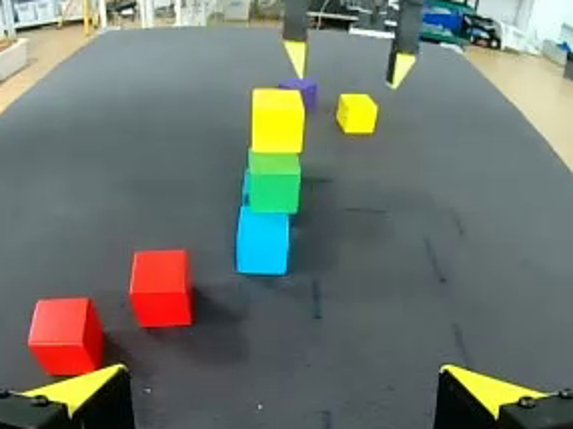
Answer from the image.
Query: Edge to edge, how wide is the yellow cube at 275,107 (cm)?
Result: Around 2.9cm
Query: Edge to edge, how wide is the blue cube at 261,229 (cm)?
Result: Around 3.0cm
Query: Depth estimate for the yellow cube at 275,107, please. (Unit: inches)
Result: Around 9.4in
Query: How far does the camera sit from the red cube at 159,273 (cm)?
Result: Around 21.4cm
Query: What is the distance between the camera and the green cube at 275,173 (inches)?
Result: Around 9.5in
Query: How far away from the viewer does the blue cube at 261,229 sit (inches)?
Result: Around 9.7in
